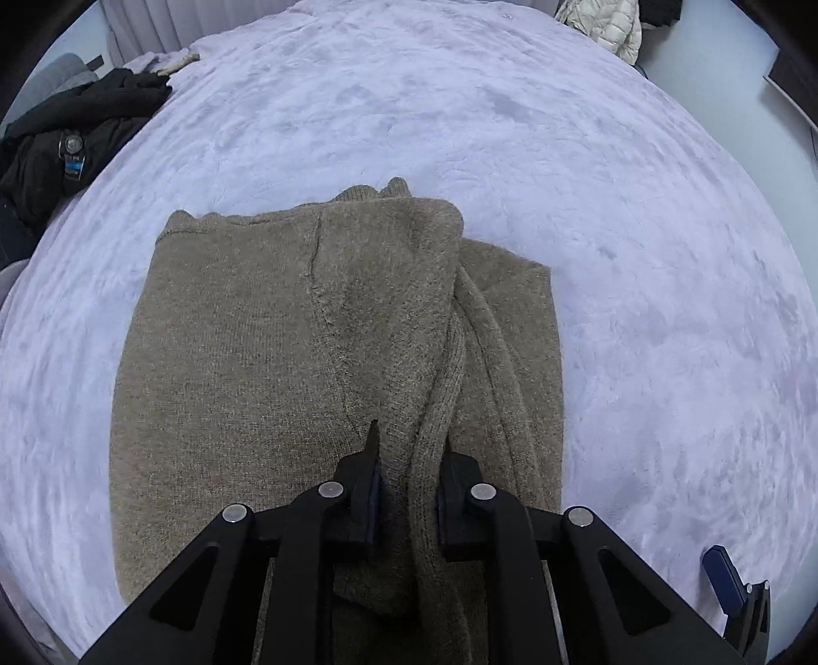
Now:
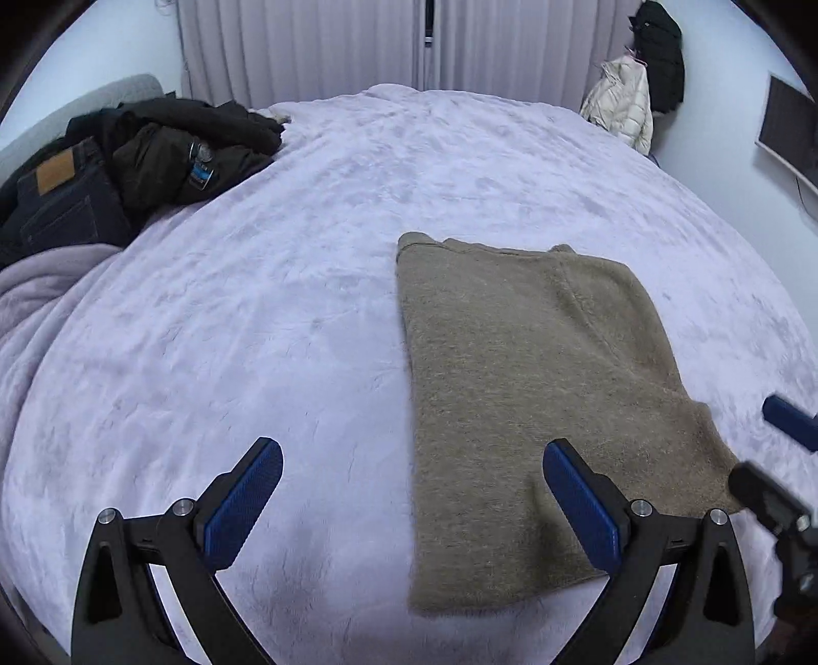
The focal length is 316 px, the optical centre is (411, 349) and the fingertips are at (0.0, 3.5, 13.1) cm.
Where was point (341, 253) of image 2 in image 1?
[146, 244]
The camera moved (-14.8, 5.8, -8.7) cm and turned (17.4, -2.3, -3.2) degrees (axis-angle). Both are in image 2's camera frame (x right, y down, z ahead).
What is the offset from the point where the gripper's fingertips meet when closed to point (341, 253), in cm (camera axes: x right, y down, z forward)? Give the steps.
Match in image 1: (146, 244)
Lens distortion: too large to triangulate
Estimated depth ≈ 30.6 cm
Right of the camera ≈ -7.2 cm
Down from the camera ≈ -9.8 cm
From the fingertips = (right, down, depth) - fingertips = (-7.2, -9.8, 30.6) - (0.0, 3.5, 13.1) = (-7.2, -13.3, 17.5) cm
Is that point where the fingertips would close? no
